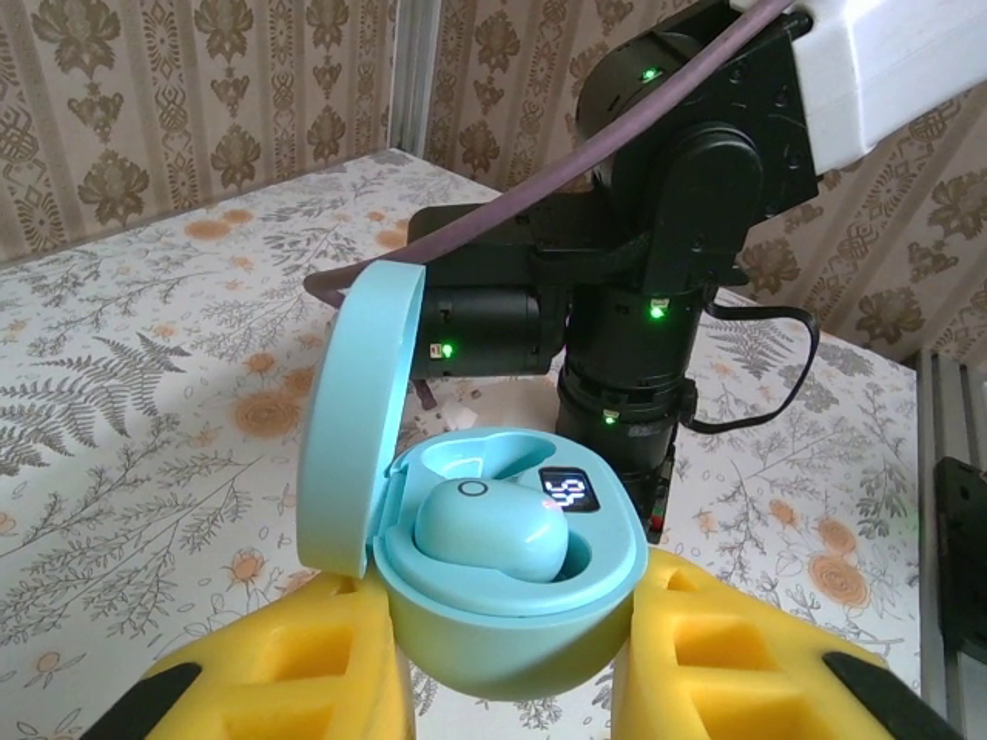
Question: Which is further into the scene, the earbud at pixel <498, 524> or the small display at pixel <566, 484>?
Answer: Looks like the small display.

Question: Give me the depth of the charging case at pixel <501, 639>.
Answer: Depth: 70mm.

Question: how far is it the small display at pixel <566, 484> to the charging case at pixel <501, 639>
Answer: Roughly 33mm in a straight line.

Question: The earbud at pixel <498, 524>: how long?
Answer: That's around 20mm.

